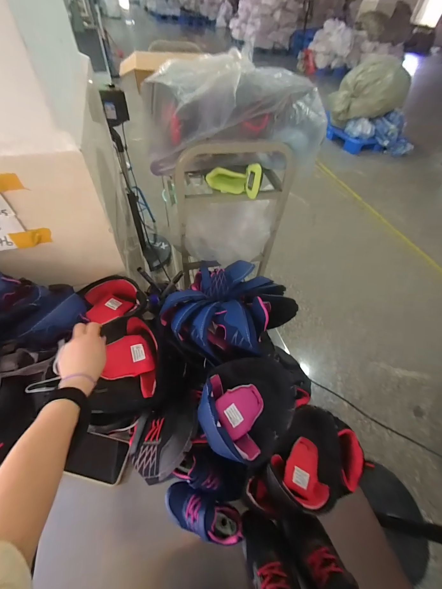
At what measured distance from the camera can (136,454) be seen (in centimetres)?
46.9

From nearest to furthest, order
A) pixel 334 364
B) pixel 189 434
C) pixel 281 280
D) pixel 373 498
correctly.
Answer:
pixel 189 434, pixel 373 498, pixel 334 364, pixel 281 280

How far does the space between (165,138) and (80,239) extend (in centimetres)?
27.5

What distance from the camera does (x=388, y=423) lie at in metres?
1.277

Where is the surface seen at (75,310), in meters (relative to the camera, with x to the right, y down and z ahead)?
(-0.302, 0.034, 0.497)

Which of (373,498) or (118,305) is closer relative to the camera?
(118,305)

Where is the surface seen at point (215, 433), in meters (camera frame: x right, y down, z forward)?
(-0.010, 0.239, 0.410)

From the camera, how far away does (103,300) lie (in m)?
0.588

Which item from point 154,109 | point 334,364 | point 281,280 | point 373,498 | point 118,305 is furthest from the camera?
point 281,280

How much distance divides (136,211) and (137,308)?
1305 millimetres

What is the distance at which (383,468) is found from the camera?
111.5 cm

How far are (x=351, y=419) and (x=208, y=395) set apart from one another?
1.229 m

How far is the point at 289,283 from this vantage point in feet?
6.096

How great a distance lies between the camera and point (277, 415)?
17.68 inches

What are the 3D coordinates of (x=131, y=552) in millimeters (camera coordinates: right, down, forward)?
(-194, 561, 519)

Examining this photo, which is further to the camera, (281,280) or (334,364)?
(281,280)

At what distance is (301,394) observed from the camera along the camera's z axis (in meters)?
0.562

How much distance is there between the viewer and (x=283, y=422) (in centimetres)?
44.0

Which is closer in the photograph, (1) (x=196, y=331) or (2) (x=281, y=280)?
(1) (x=196, y=331)

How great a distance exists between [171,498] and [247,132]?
2.445ft

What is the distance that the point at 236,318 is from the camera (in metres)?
0.496

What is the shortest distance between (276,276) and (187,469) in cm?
159.2

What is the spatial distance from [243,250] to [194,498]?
0.603 meters
